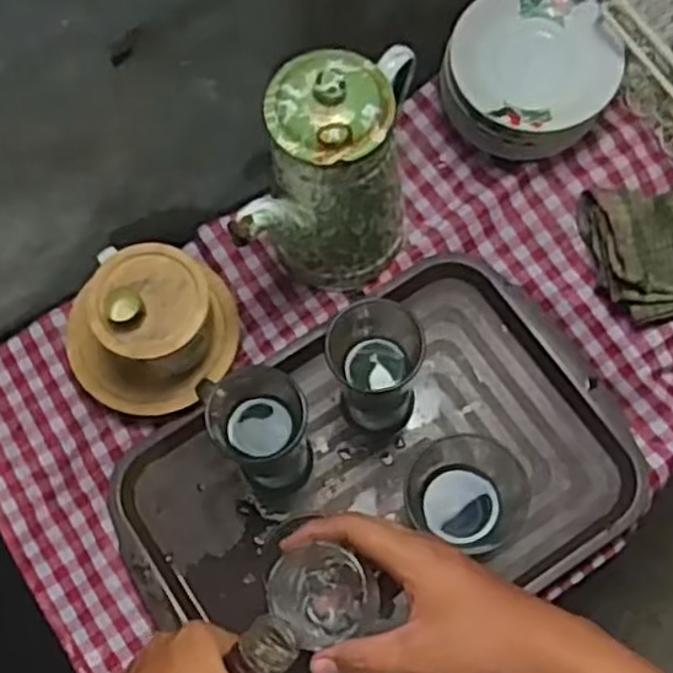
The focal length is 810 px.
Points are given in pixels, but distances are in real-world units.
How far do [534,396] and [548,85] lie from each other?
273 millimetres

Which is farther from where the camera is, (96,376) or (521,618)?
(96,376)

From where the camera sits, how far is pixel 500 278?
773 mm

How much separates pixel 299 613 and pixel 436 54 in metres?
0.54

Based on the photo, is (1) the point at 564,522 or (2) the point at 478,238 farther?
(2) the point at 478,238

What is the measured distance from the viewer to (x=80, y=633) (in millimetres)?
679

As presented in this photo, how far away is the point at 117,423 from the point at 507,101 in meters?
0.46

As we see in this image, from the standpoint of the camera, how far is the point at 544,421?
734 millimetres

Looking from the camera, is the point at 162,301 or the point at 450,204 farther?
the point at 450,204

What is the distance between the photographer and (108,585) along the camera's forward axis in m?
0.69

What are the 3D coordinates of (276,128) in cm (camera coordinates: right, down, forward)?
(-4.5, -15.2, 63.1)

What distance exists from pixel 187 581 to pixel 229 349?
0.21 metres

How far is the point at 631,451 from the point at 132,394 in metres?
0.45

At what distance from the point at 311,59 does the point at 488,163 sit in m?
0.23

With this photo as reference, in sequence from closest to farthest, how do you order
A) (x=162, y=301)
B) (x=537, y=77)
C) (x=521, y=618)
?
1. (x=521, y=618)
2. (x=162, y=301)
3. (x=537, y=77)

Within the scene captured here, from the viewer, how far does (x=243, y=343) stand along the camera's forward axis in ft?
2.53

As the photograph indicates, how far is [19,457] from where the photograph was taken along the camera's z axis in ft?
2.45

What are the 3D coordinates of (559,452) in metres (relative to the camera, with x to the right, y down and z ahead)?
(0.201, 0.107, 0.724)

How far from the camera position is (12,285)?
2.479 ft

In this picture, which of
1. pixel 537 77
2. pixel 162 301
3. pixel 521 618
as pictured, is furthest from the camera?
pixel 537 77

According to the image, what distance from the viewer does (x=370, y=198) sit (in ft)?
2.24

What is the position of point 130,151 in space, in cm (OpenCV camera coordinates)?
(-17.0, -14.9, 69.1)

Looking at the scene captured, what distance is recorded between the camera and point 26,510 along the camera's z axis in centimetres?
72.5
